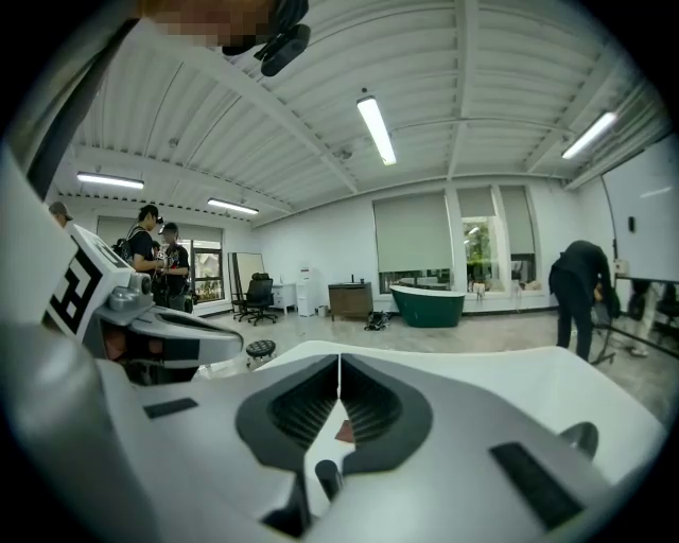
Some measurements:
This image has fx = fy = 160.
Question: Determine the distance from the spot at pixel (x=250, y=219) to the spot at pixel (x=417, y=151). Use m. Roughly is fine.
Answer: around 4.8 meters

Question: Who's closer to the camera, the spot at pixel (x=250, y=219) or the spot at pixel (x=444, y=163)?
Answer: the spot at pixel (x=444, y=163)

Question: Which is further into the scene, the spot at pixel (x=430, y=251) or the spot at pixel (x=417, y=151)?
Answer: the spot at pixel (x=430, y=251)

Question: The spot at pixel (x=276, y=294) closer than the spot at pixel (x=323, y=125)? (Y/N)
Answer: N

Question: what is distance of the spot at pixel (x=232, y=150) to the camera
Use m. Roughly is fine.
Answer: around 1.7 meters

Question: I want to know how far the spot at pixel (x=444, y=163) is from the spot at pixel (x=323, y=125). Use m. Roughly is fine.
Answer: around 2.3 meters

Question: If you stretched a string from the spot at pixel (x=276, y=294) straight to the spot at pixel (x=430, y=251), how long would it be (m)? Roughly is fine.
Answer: around 3.7 meters

